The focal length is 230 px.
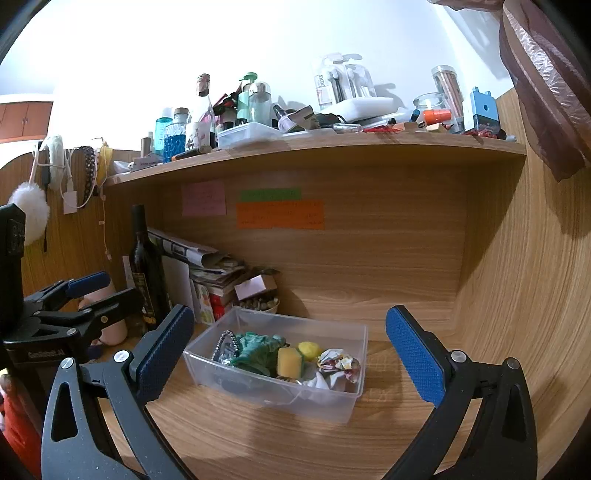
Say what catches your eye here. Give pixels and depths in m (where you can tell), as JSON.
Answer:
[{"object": "teal cloth", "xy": [258, 349], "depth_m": 0.290}, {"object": "clear plastic bin", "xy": [207, 369]}, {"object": "counter", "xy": [406, 425]}]

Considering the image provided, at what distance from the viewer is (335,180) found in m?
0.45

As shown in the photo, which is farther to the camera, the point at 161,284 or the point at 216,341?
the point at 161,284

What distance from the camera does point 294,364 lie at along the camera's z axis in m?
0.26

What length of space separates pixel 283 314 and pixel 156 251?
0.33 m

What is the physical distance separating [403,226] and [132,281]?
0.63 m

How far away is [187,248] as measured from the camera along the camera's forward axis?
440mm

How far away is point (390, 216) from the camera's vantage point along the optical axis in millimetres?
429

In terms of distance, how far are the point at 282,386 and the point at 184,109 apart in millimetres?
478

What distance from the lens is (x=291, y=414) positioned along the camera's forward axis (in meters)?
0.26

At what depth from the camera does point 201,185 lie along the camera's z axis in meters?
0.55

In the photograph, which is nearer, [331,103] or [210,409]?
[210,409]

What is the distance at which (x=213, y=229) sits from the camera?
56.3 centimetres

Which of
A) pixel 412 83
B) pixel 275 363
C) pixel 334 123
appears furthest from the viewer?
pixel 412 83

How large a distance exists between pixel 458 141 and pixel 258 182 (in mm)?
410

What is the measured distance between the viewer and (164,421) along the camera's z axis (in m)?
0.22

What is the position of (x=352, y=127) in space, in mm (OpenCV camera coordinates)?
(73, -135, 232)

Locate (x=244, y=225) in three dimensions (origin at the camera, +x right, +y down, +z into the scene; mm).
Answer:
(-106, -46, 534)
